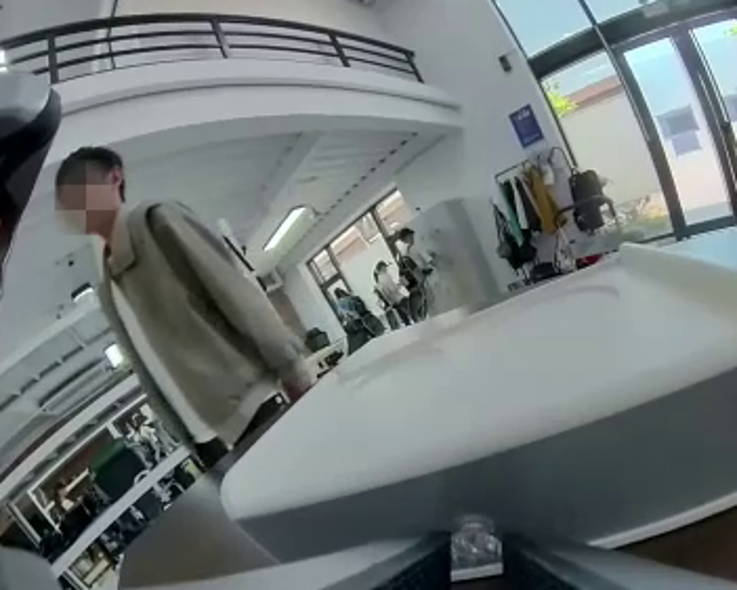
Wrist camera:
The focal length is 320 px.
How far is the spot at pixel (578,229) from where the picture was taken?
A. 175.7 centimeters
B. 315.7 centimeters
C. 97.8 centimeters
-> B
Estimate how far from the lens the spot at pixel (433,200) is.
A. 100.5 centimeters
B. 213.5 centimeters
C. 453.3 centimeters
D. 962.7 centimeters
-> C
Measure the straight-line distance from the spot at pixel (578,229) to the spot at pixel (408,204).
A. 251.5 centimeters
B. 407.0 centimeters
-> A
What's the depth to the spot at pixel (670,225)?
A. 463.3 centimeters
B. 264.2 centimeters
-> B
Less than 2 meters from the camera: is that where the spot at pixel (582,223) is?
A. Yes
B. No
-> B
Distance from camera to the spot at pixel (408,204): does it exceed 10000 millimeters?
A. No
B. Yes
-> A
